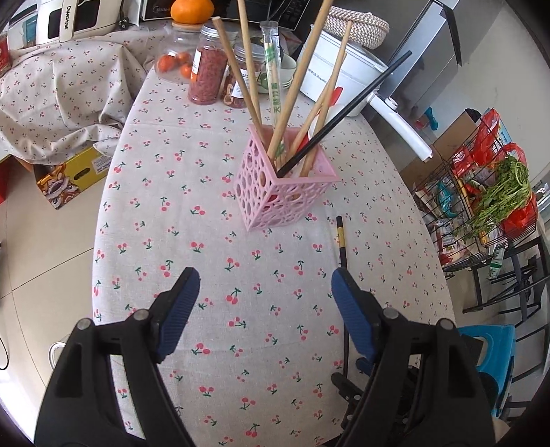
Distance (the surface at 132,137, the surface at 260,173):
21.2 cm.
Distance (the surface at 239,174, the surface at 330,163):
10.4 cm.
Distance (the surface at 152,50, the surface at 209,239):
49.1 cm.
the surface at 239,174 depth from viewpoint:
24.5 cm.
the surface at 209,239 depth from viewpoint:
22.9 cm.
